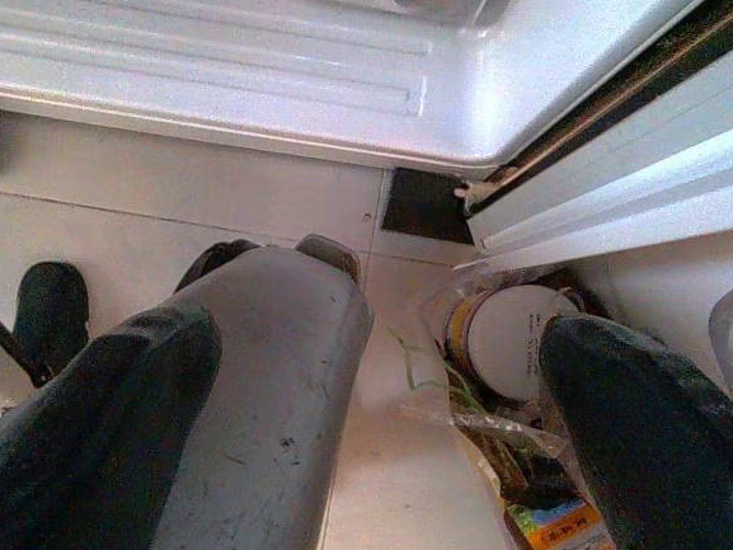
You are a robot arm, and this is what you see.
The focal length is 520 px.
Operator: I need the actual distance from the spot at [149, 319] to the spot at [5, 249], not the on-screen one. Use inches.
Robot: 23.2 in.
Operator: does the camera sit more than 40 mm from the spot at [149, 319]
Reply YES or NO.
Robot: YES.
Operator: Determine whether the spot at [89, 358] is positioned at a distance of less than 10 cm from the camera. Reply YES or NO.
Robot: YES.
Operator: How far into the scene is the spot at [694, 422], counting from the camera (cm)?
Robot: 6.5 cm.
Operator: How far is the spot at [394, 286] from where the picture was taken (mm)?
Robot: 551 mm.
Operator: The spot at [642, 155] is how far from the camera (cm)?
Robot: 19.4 cm.
